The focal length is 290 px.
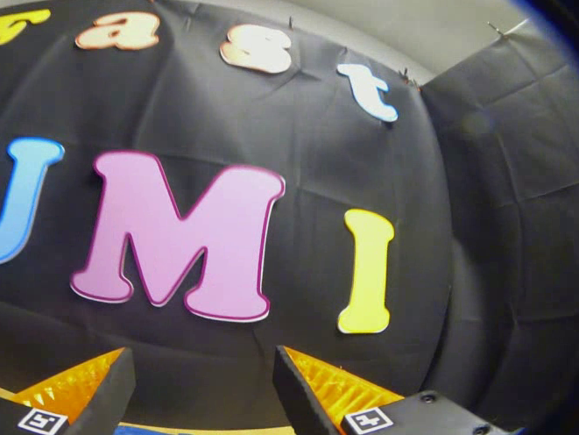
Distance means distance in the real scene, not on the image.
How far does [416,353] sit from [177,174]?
0.775m

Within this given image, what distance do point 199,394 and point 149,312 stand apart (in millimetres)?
204

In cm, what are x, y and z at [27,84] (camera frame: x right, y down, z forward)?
(-58.3, -40.0, 37.5)

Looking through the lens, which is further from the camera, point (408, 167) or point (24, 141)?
point (408, 167)

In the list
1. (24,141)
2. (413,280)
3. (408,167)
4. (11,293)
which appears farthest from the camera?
(408,167)

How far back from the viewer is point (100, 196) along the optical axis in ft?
1.309

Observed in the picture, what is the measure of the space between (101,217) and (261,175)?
0.999 feet

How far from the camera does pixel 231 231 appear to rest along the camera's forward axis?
1.544 ft

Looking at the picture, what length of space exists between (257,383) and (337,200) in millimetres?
446

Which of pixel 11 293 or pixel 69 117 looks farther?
pixel 69 117

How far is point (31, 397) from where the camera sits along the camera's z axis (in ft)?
0.160

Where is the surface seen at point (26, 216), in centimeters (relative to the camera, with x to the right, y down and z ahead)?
(-44.9, -1.0, 32.7)

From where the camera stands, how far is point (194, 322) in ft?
1.368

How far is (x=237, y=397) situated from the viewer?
16.60 inches

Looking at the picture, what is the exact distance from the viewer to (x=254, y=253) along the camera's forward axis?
478 mm

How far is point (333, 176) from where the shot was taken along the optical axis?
0.622 m

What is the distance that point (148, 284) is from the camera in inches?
15.55

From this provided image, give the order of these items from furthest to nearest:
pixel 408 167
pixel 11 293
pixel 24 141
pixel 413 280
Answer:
pixel 408 167
pixel 413 280
pixel 24 141
pixel 11 293

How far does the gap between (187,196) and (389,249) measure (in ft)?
1.552

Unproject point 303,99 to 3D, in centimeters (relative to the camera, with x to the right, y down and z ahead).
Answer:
(5.9, -34.9, 68.7)

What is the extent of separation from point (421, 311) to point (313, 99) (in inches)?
27.14

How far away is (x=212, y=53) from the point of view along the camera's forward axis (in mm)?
618

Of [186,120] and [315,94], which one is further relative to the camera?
[315,94]
